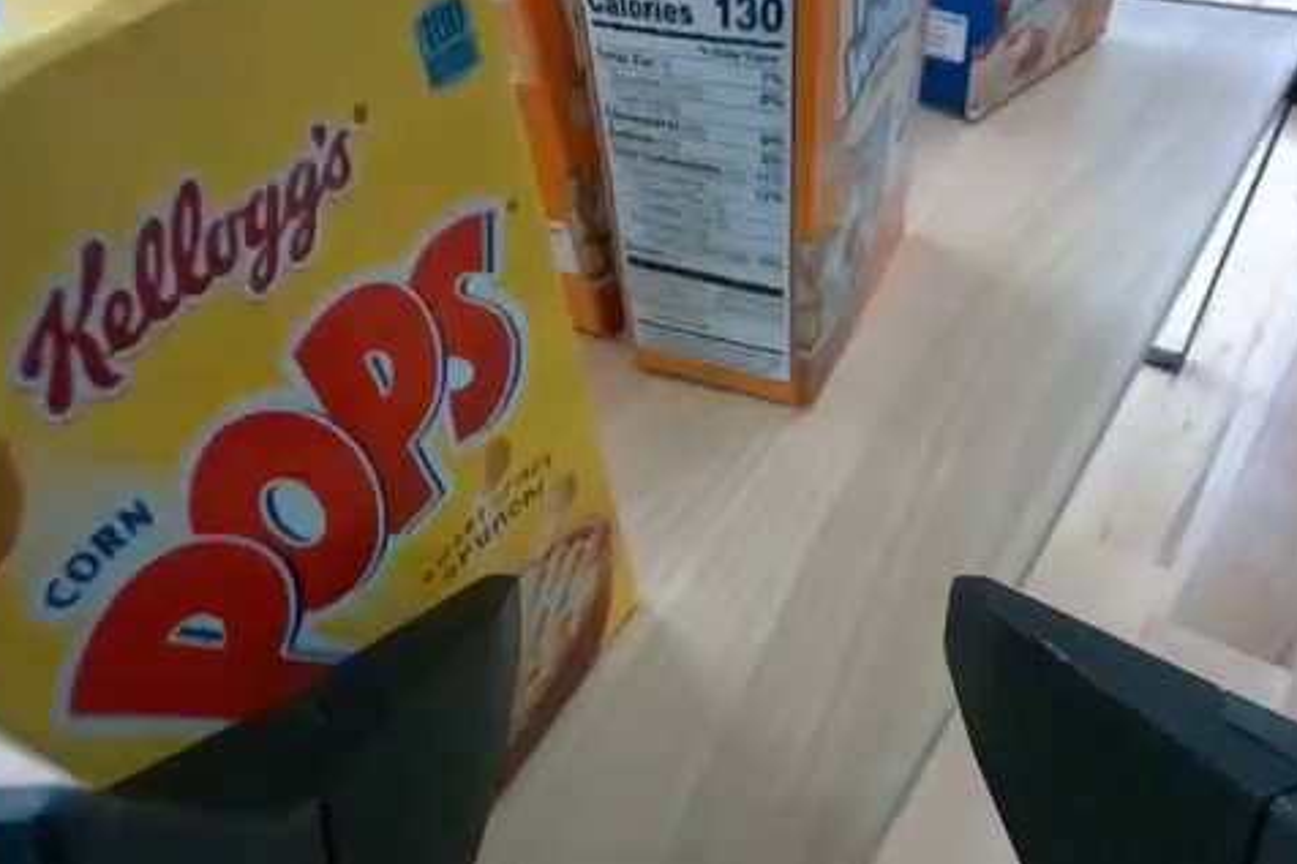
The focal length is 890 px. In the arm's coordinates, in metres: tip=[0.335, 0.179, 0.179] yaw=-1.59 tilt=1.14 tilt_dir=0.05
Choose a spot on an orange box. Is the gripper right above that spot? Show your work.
Orange box: pixel (540, 64)
Going straight down, the gripper lands at: (768, 772)
Gap right in the picture ≈ -0.029 m
Gap up in the picture ≈ 0.103 m
Picture right, in the arm's axes = (cos(yaw), sin(yaw)) = (cos(-1.59), sin(-1.59)) = (-0.019, -1.000)
Picture up, in the arm's axes = (-sin(yaw), cos(yaw)) = (1.000, -0.019)
Move = gap right · picture right + gap up · picture up = -0.029 · (-0.019, -1.000) + 0.103 · (1.000, -0.019) = (0.104, 0.027) m
Goal = tip + move = (0.335, 0.179) + (0.104, 0.027) = (0.439, 0.206) m
Length of the move = √(0.104² + 0.027²) = 0.107 m
Lined up (within 0.02 m)? 0.107 ≥ 0.02, so no
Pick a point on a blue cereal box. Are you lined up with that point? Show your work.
Blue cereal box: pixel (1020, 17)
Going straight down, the gripper lands at: (768, 772)
Gap right in the picture ≈ 0.087 m
Gap up in the picture ≈ 0.196 m
Picture right, in the arm's axes = (cos(yaw), sin(yaw)) = (cos(-1.59), sin(-1.59)) = (-0.019, -1.000)
Picture up, in the arm's axes = (-sin(yaw), cos(yaw)) = (1.000, -0.019)
Move = gap right · picture right + gap up · picture up = 0.087 · (-0.019, -1.000) + 0.196 · (1.000, -0.019) = (0.194, -0.091) m
Goal = tip + move = (0.335, 0.179) + (0.194, -0.091) = (0.529, 0.088) m
Length of the move = √(0.194² + (-0.091)²) = 0.214 m
Lined up (within 0.02 m)? 0.214 ≥ 0.02, so no
